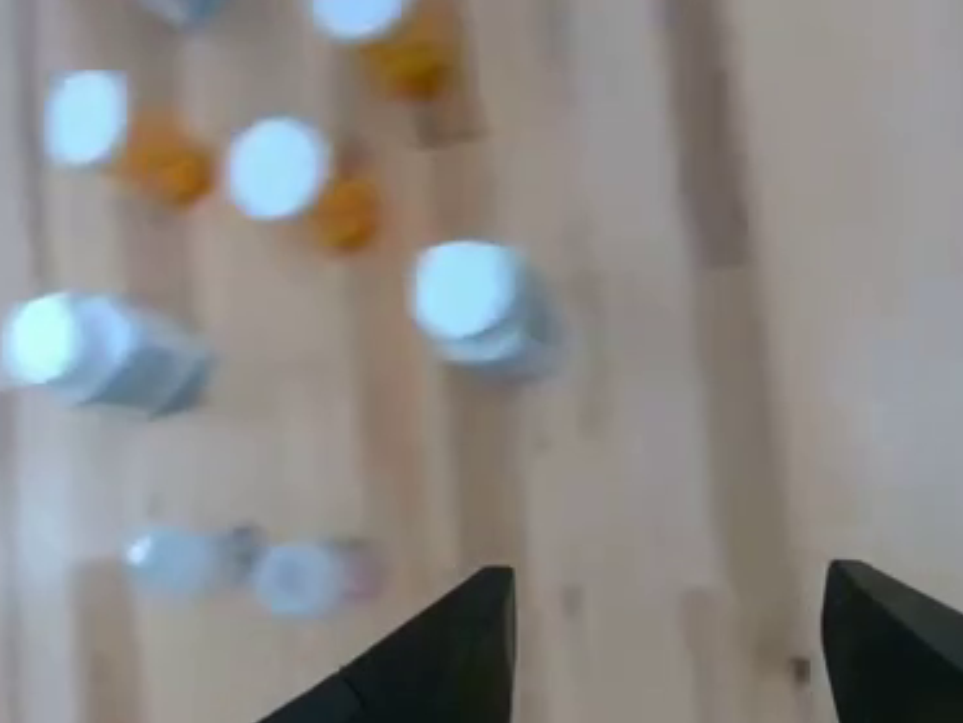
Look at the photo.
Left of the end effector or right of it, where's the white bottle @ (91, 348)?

left

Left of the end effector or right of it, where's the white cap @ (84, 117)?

left

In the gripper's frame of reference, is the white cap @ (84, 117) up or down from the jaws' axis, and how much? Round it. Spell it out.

up seven centimetres

